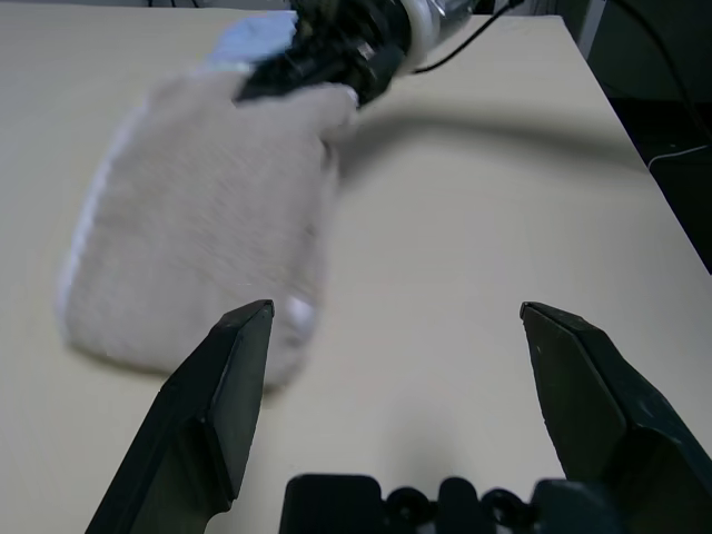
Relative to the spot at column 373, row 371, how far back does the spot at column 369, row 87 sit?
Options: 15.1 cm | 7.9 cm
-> 7.9 cm
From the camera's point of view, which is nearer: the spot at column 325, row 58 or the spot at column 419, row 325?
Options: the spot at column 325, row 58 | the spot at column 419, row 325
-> the spot at column 419, row 325
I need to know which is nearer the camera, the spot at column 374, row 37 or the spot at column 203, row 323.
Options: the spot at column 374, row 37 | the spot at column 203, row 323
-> the spot at column 203, row 323
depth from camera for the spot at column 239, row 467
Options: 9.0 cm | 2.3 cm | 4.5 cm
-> 9.0 cm
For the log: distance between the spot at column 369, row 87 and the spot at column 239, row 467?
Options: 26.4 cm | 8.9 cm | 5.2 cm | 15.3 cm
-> 26.4 cm
